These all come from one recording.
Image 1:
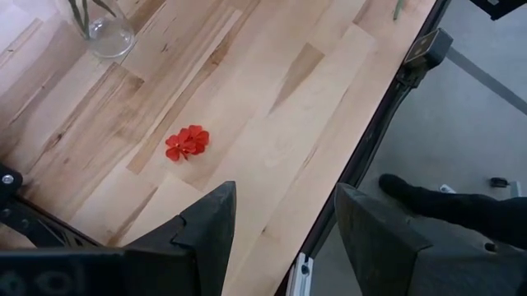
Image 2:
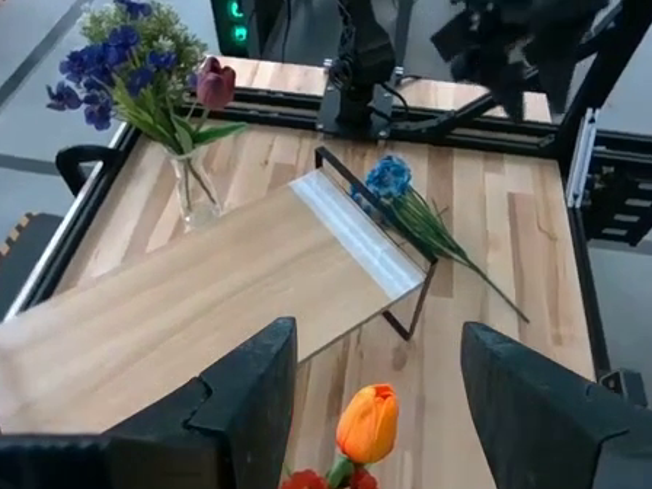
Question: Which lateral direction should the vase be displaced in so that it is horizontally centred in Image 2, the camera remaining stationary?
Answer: right

